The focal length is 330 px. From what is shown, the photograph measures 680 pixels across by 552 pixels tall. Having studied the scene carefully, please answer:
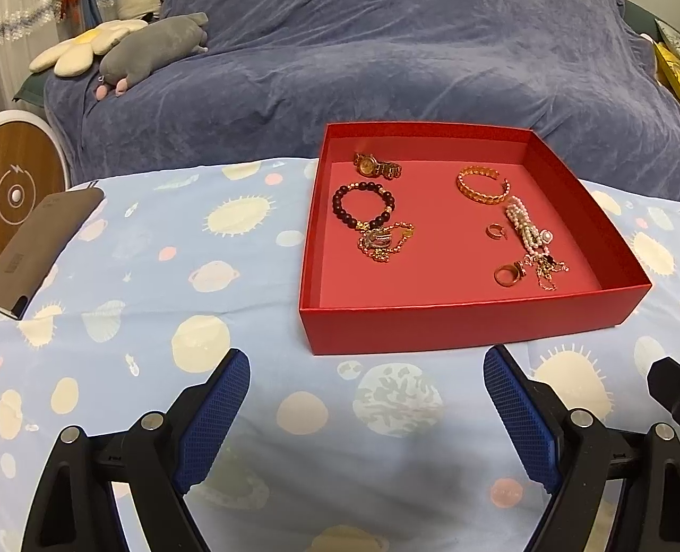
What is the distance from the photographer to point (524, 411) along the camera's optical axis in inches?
2.96

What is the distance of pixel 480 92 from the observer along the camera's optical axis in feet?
2.030

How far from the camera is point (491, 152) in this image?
33.1 centimetres

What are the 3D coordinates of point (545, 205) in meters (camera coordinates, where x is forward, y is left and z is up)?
(0.285, -0.211, 0.072)

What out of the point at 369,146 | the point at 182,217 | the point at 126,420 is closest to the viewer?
the point at 126,420

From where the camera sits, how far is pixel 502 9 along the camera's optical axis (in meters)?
0.745

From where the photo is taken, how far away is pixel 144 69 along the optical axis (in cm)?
74.4

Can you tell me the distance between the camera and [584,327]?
0.607ft

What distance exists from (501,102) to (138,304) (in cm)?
78.6

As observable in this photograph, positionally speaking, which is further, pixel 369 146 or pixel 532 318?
pixel 369 146

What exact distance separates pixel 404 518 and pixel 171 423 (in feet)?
0.425

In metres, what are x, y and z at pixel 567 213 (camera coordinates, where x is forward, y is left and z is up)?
(0.258, -0.218, 0.060)

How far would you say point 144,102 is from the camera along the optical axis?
2.306 feet

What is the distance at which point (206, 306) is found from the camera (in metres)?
0.230

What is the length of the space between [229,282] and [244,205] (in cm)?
9.8

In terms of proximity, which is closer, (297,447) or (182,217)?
(297,447)

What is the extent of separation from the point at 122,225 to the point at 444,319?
335 mm

